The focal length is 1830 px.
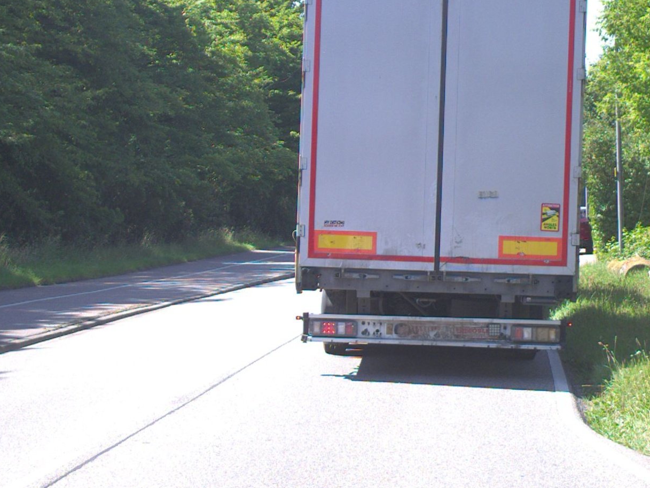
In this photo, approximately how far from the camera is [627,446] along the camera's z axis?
41.1ft

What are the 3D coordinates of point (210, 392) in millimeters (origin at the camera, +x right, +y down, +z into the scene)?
(-960, 1231, 15352)

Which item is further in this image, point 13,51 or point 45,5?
point 45,5

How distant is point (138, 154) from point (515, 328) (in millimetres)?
41840

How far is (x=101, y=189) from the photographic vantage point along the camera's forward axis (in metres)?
52.2

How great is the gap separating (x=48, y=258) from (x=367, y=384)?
94.6ft

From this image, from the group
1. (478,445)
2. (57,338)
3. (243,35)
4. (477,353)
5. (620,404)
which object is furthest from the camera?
(243,35)

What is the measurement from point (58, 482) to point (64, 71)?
38668 millimetres

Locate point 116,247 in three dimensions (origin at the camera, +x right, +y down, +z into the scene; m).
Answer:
(-5.81, 0.08, 51.01)

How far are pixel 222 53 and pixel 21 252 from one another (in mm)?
23563

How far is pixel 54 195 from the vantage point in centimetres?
5343

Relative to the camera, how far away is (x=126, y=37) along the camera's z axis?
5452cm

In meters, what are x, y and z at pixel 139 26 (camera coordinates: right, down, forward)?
(-5.77, -6.69, 56.78)

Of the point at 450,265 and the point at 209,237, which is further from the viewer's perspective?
the point at 209,237

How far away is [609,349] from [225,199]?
61.0 m

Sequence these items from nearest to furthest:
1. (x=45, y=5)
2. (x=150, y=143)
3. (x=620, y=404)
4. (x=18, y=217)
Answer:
(x=620, y=404), (x=45, y=5), (x=18, y=217), (x=150, y=143)

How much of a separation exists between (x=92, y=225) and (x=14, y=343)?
34.8 metres

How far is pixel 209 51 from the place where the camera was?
66.0m

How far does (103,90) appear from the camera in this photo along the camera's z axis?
59152mm

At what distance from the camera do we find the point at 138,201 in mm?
66369

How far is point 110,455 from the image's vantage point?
11.3m

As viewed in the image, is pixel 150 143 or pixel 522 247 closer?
pixel 522 247

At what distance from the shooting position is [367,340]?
16.3m
